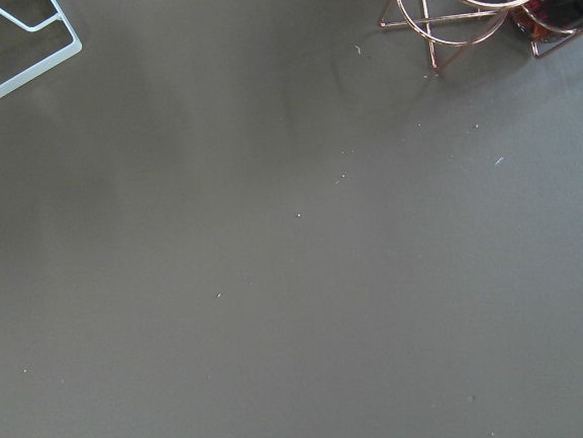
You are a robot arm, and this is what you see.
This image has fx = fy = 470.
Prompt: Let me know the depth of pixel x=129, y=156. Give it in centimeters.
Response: 37.7 cm or so.

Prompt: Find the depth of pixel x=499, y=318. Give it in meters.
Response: Estimated at 0.390 m.

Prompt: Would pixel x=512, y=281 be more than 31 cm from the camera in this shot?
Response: yes

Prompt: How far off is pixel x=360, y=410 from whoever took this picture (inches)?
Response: 15.0 in, roughly.

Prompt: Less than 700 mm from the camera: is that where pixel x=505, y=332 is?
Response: yes

